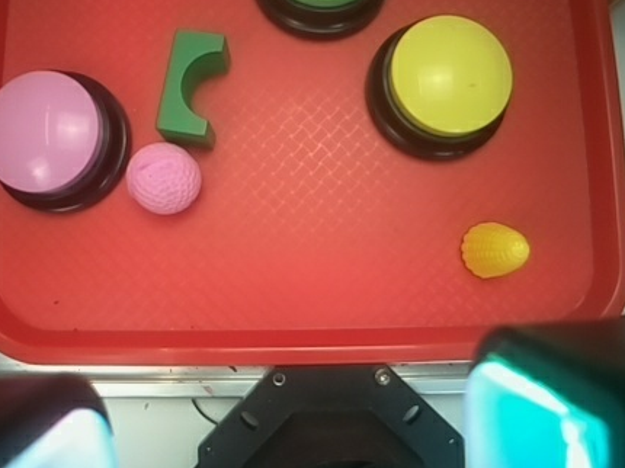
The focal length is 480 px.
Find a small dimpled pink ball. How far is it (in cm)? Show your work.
Location: (164, 180)
Opposite edges: (136, 152), (190, 205)
Size in pixels = sqrt((190 - 136)^2 + (205 - 152)^2) = 76 px
Actual size ≈ 4.1 cm
Distance from the camera = focal length * actual size / size in pixels = 480 * 4.1 / 76 = 25.9 cm
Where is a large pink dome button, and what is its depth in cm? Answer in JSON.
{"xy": [45, 134], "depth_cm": 26.1}
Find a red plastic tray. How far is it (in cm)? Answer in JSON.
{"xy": [289, 314], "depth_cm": 28.7}
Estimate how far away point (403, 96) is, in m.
0.266
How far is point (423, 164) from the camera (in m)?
0.297
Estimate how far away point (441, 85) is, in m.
0.263
